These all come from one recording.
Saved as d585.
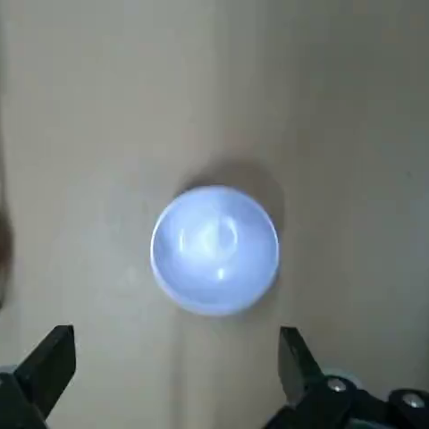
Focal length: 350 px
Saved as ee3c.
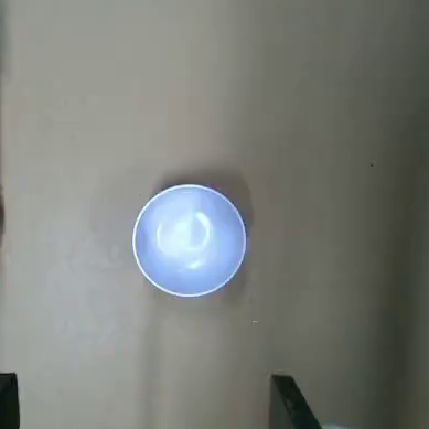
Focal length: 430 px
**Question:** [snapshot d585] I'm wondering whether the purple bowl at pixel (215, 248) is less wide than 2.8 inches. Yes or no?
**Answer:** No

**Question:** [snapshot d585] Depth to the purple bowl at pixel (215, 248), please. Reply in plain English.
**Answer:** Around 16 inches.

